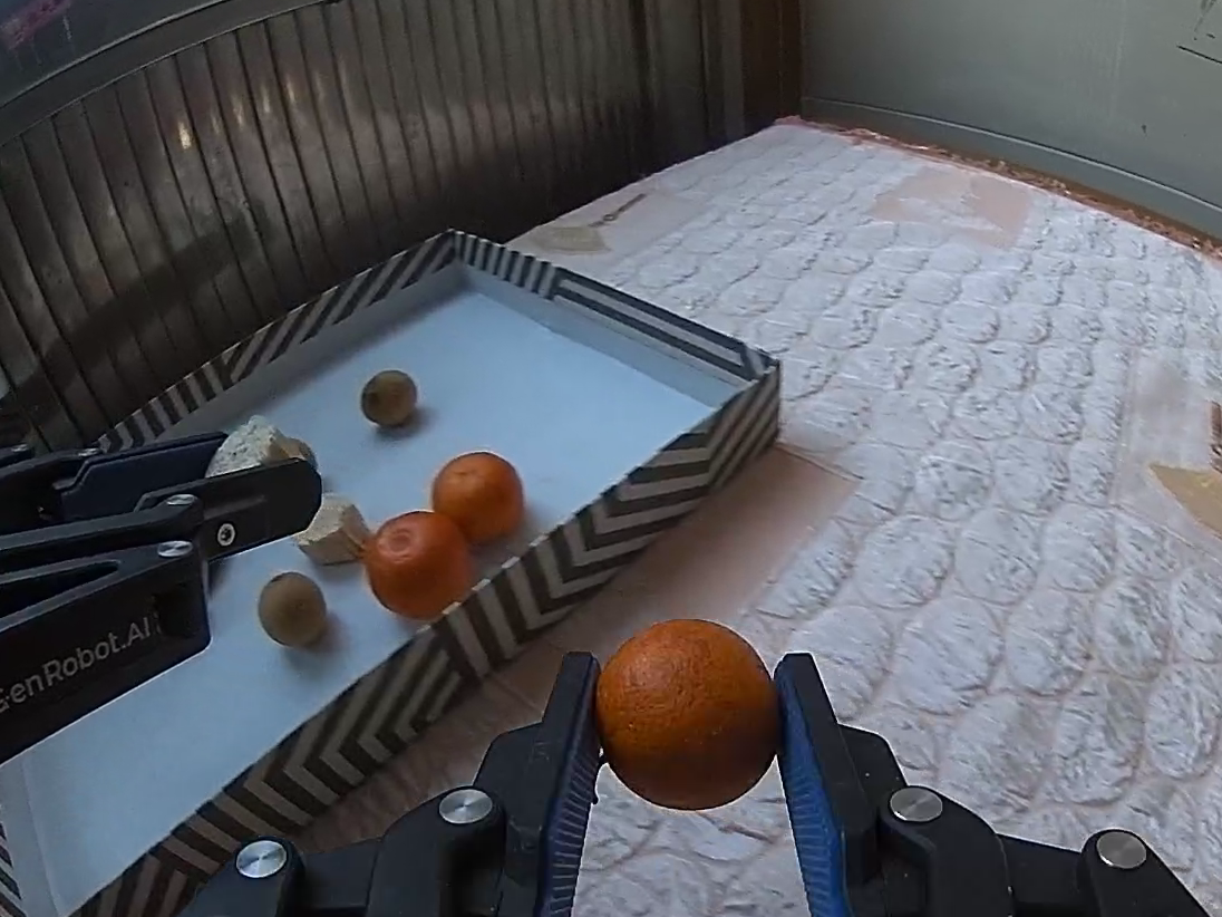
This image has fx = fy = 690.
Jaw opening for the orange at pixel (684, 697)? [centimeters] Tell me briefly.
In reality, the orange at pixel (684, 697) is 2.9cm wide.

What's the distance to the orange at pixel (684, 697) from the camera position? [centimeters] Tell me briefly.
Looking through the camera, the orange at pixel (684, 697) is about 10.1cm away.

